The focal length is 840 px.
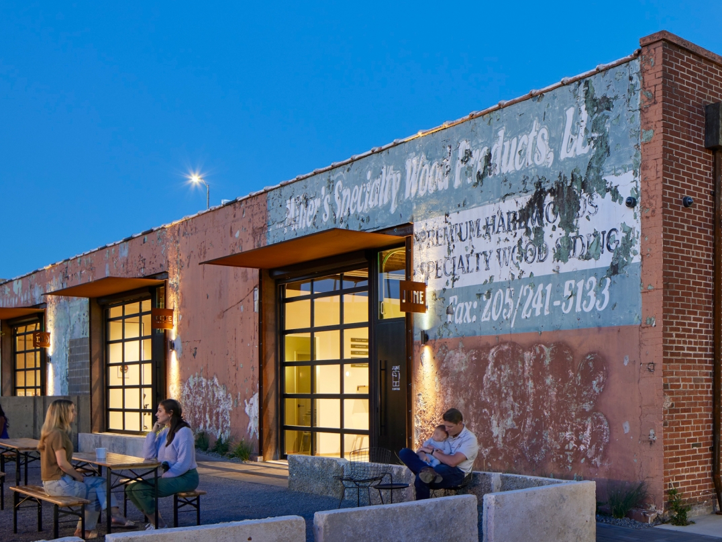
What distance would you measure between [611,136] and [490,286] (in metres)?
2.76

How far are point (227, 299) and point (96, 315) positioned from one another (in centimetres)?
769

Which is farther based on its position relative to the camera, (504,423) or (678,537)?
(504,423)

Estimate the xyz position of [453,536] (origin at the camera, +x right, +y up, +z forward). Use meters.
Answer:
(0.71, -2.02, 6.41)

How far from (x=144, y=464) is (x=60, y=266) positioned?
20.2 m

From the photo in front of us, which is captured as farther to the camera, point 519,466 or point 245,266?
point 245,266

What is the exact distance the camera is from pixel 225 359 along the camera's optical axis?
1788 centimetres

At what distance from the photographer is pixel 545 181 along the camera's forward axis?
1061 cm

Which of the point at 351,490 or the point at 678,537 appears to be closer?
the point at 678,537

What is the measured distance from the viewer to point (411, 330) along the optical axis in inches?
508

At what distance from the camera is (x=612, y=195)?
31.5 ft

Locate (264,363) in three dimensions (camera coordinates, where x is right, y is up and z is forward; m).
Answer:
(-1.82, -1.75, 16.52)

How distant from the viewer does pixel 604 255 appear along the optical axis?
31.8 feet

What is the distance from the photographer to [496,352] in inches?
442

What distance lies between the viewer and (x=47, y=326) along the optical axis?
2773cm

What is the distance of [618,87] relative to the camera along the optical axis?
962 cm

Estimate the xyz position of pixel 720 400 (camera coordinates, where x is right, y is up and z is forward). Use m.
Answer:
(4.14, -1.50, 9.36)

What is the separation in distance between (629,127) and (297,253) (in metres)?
6.67

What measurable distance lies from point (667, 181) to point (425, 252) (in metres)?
4.53

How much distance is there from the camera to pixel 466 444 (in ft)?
28.5

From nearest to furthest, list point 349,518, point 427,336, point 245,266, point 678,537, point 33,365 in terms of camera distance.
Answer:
1. point 349,518
2. point 678,537
3. point 427,336
4. point 245,266
5. point 33,365

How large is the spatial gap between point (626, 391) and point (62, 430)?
598 cm

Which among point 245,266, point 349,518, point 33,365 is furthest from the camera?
point 33,365
